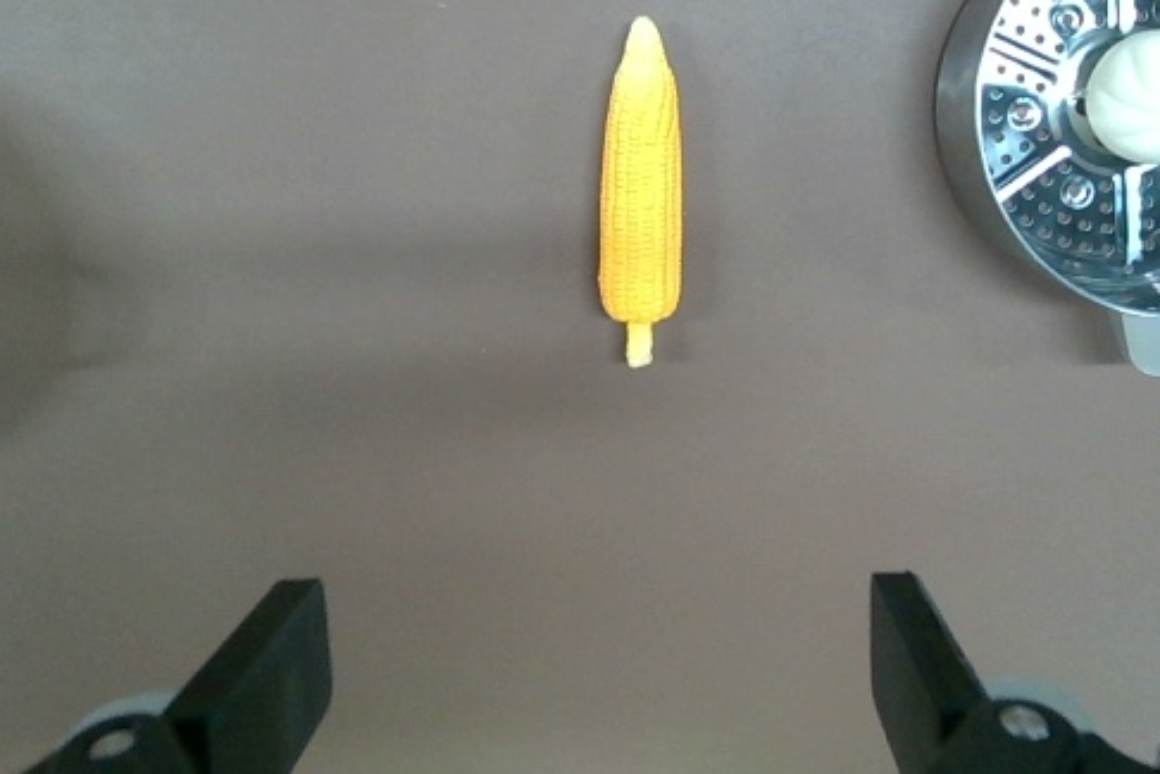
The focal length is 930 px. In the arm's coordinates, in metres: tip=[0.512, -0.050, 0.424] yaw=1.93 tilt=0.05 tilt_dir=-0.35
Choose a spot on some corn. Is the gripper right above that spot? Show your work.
Corn: pixel (644, 155)
Spot straight below the gripper: (658, 258)
Gap right in the picture ≈ -0.008 m
Gap up in the picture ≈ 0.059 m
Picture right, in the arm's axes = (cos(yaw), sin(yaw)) = (cos(1.93), sin(1.93)) = (-0.352, 0.936)
Picture up, in the arm's axes = (-sin(yaw), cos(yaw)) = (-0.936, -0.352)
Move = gap right × picture right + gap up × picture up = -0.008 × (-0.352, 0.936) + 0.059 × (-0.936, -0.352) = (-0.052, -0.028) m
Goal = tip + move = (0.512, -0.050) + (-0.052, -0.028) = (0.460, -0.078) m
Length of the move = √((-0.052)² + (-0.028)²) = 0.059 m
Lined up (within 0.02 m)? 0.059 ≥ 0.02, so no
